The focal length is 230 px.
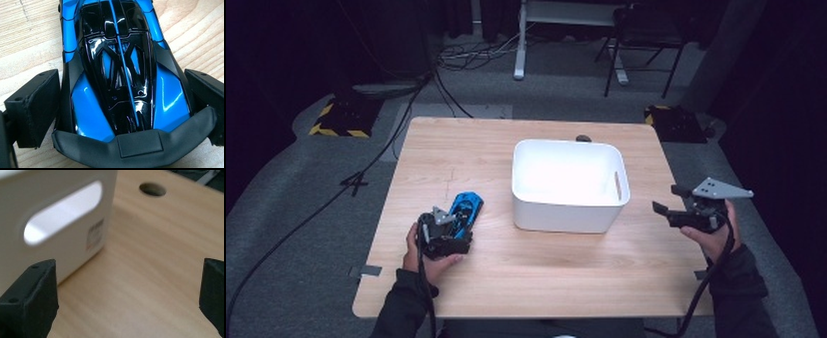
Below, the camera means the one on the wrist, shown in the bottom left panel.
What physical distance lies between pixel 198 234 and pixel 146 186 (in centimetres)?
14.8

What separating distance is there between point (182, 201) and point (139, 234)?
134 mm

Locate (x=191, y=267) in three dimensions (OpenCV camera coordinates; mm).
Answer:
(107, 18, 304)

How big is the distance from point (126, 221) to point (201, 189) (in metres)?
0.201

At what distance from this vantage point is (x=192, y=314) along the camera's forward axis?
0.833 ft

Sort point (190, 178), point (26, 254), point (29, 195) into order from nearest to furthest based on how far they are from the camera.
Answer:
1. point (29, 195)
2. point (26, 254)
3. point (190, 178)

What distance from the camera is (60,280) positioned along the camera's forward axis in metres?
0.256

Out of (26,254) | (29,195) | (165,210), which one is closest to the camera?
(29,195)

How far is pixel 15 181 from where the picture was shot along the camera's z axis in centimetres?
14.1

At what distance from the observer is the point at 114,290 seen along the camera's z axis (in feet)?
0.872

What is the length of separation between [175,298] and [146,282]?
1.54 inches

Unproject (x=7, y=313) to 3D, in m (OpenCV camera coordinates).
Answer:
(-0.031, 0.017, 0.065)

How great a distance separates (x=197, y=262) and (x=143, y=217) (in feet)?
0.375

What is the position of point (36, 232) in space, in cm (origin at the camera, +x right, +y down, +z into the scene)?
(-10.5, -3.0, 31.4)

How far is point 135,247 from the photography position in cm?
31.9

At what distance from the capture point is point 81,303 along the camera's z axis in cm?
25.0

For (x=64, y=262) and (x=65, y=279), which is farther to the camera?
(x=65, y=279)

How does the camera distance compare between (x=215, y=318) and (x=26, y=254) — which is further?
(x=26, y=254)

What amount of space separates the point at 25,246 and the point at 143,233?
201mm

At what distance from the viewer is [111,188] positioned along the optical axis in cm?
23.7

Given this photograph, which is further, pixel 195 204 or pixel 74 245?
pixel 195 204

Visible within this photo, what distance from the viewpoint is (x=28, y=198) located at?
155mm

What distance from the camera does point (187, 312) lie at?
0.255 metres
